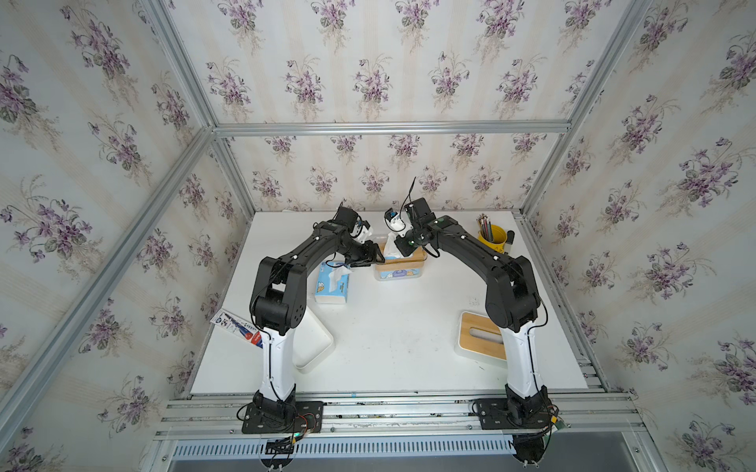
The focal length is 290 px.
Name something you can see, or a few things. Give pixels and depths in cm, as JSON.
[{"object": "pencils in cup", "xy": [484, 222], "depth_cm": 97.0}]
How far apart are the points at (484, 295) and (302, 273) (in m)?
0.370
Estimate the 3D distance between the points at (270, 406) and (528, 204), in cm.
118.1
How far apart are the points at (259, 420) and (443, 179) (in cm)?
100.2
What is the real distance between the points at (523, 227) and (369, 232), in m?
0.697
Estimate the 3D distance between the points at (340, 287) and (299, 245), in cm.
32.3
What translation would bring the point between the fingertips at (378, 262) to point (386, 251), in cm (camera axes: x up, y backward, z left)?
3.5, -2.9, -3.0
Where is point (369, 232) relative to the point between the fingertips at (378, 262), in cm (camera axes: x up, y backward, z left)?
10.1, 2.1, 2.8
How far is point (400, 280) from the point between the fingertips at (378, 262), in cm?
11.2
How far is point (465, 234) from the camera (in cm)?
67.0
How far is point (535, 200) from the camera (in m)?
1.210
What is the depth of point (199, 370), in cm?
82.3
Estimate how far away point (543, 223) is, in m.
1.199
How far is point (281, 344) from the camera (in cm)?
57.6
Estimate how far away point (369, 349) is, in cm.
86.5
